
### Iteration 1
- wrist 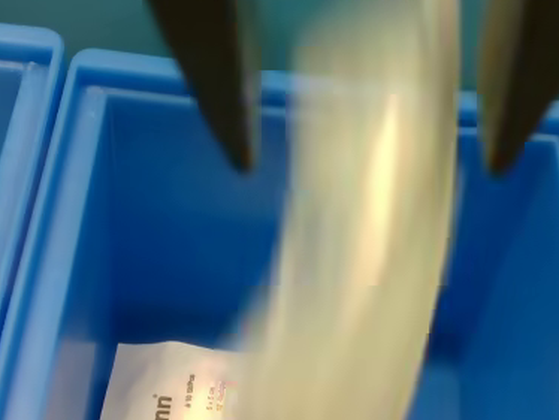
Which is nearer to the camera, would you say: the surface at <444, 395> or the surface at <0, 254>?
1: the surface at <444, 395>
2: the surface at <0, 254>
2
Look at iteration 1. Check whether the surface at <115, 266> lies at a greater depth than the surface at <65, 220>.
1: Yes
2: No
1

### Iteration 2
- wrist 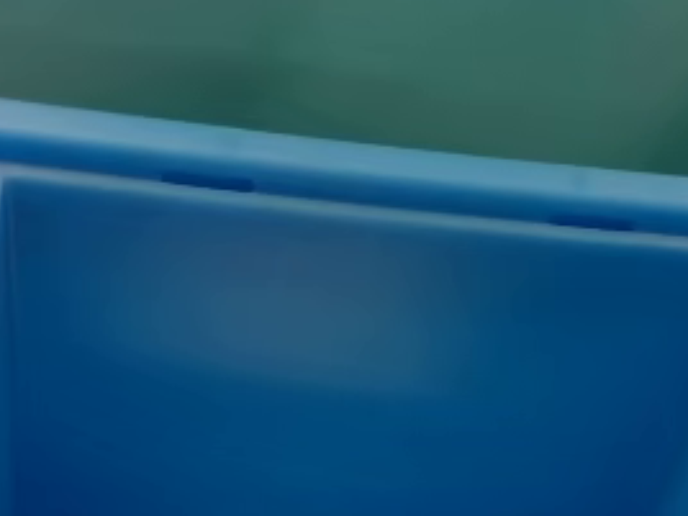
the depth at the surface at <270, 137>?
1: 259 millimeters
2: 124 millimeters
1
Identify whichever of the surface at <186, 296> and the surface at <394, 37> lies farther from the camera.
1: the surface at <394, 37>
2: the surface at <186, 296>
1
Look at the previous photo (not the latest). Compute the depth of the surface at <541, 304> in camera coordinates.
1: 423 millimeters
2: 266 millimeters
2
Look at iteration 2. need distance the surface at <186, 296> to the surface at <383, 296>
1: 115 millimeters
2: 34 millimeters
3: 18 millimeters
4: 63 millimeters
2
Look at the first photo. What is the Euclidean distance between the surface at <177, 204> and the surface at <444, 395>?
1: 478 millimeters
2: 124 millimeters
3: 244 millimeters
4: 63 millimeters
2
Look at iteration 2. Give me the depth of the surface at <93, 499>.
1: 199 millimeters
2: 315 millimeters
2
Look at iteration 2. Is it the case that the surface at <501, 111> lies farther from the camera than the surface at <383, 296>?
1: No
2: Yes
2
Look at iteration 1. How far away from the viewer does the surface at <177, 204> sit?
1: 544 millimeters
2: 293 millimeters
2
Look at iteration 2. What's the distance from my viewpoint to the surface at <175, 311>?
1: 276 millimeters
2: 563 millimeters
1
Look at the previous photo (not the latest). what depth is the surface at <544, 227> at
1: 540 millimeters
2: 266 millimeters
2
